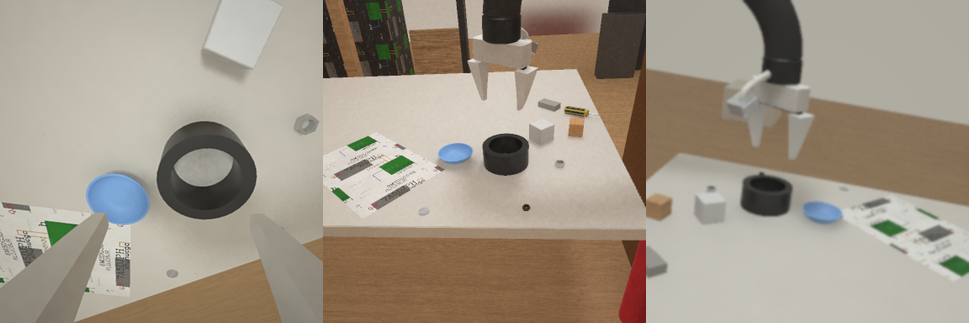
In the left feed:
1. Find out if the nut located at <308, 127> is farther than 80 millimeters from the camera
yes
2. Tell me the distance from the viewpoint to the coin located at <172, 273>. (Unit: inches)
13.6 inches
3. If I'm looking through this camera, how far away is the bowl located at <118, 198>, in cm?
28.0 centimeters
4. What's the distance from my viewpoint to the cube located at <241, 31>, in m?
0.141 meters
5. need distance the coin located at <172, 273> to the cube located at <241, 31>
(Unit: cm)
36.4 centimeters
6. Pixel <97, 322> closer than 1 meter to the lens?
no
